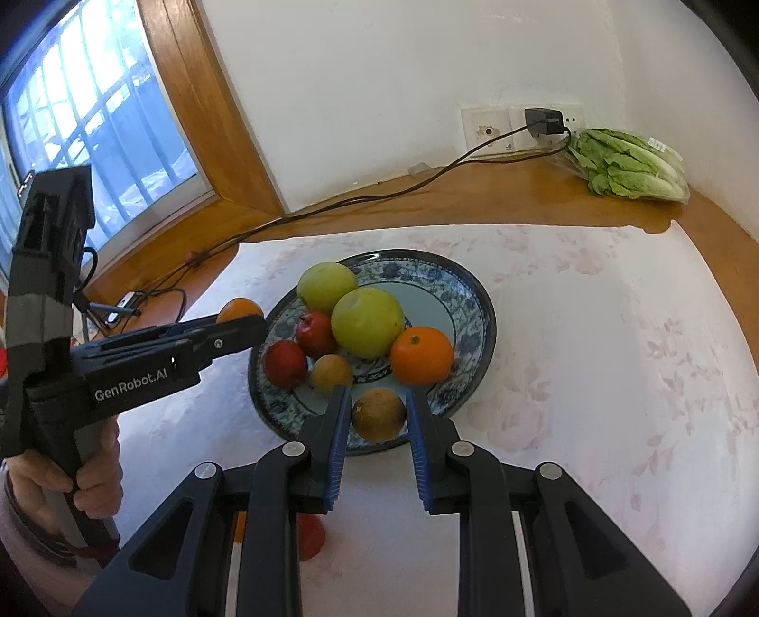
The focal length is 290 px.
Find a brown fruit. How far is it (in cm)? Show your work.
Location: (378, 414)
Endpoints: (378, 387), (378, 443)
Apparent span = 443 − 387 = 56 px
True span ≈ 2.4 cm
Depth = focal length × true span ÷ apparent span = 290 × 2.4 ÷ 56 = 12.4 cm
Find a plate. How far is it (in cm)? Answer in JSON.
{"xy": [467, 304], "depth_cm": 19.6}
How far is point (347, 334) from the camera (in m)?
0.18
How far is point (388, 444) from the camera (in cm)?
13.7
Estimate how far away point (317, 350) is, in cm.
19.2
